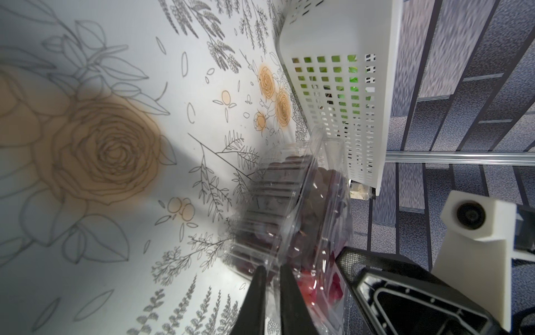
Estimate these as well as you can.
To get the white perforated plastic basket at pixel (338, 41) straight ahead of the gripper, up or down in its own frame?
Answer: up
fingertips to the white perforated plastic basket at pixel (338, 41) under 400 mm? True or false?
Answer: true
